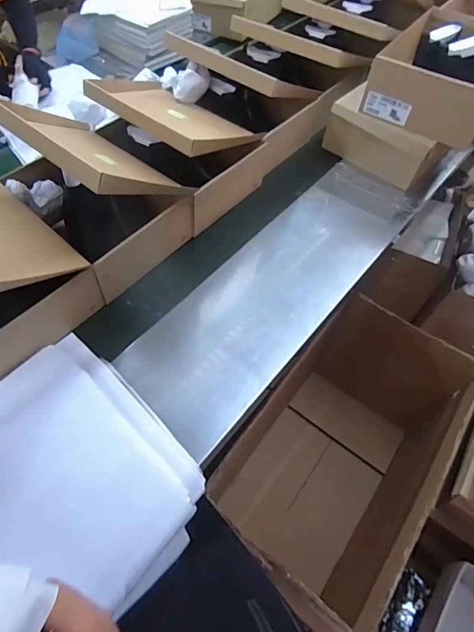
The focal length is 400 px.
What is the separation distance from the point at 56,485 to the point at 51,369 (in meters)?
0.173

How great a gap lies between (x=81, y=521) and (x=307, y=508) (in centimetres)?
90.3

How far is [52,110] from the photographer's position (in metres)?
1.091

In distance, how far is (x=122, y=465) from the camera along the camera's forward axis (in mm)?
601

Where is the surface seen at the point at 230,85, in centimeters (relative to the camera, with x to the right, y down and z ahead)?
(-1.5, -59.2, 96.5)

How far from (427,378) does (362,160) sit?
599 millimetres

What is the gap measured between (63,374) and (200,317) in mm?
262

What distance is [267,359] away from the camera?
28.98 inches

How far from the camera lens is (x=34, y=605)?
13.08 inches

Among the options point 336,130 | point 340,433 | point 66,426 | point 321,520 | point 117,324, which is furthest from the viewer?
point 340,433

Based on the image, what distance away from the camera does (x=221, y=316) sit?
768mm

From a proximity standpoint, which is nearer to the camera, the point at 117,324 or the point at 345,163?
the point at 117,324

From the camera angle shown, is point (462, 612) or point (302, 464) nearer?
point (462, 612)

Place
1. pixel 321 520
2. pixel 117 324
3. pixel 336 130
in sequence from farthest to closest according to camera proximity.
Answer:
pixel 321 520 > pixel 336 130 > pixel 117 324

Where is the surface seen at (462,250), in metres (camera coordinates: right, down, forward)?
(0.776, -0.233, 1.439)

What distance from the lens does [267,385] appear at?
712mm

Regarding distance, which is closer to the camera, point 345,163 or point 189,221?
point 189,221

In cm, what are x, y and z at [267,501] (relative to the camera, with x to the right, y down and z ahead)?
(8.7, 55.6, 130.0)

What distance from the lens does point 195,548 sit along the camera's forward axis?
0.593 metres

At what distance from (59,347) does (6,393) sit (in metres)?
0.122

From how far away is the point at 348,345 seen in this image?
125.4cm

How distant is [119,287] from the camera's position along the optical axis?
2.575 feet

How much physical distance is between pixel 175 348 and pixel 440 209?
1.383m
